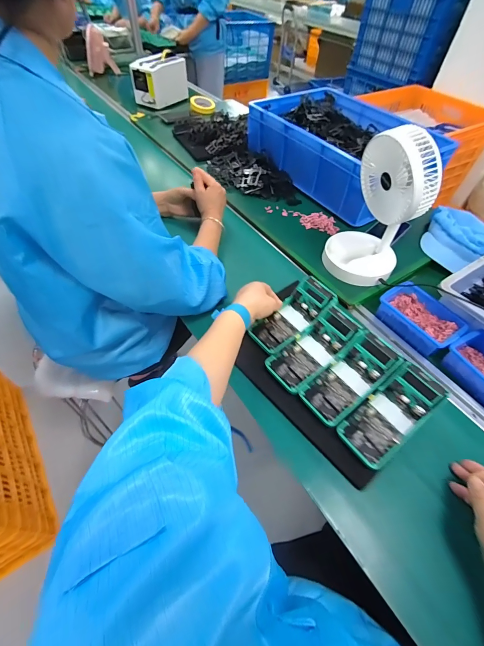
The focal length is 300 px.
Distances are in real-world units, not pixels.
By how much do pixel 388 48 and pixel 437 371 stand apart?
170.7cm

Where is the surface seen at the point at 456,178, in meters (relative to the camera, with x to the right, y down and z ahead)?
(0.986, -0.665, 1.377)

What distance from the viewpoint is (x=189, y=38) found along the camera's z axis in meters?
1.853

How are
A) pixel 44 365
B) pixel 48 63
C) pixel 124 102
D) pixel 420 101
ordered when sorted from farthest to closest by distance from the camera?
pixel 124 102, pixel 420 101, pixel 44 365, pixel 48 63

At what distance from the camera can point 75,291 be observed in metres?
0.500

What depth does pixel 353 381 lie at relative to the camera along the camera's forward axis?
0.517 m

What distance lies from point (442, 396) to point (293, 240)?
47.5cm

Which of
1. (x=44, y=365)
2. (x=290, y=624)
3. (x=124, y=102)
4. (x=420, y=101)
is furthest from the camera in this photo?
(x=124, y=102)

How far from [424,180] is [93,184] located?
0.500 m

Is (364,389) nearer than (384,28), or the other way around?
(364,389)

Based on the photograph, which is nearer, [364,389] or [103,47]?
[364,389]

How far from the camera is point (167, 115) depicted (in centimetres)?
119.9

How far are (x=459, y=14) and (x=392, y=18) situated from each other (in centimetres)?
28.7

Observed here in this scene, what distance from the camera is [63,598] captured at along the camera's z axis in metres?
0.158

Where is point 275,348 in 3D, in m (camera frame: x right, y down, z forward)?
(0.062, 0.047, 0.549)

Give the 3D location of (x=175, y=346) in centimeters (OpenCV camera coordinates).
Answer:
(-16.7, 5.9, 75.2)

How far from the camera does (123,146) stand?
41.3 cm

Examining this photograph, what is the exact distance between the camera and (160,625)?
0.141m

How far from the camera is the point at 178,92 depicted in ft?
4.382

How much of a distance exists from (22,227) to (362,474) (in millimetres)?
575

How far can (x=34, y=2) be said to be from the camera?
0.362 meters

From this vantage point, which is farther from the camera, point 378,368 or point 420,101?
point 420,101

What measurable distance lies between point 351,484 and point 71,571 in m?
0.373
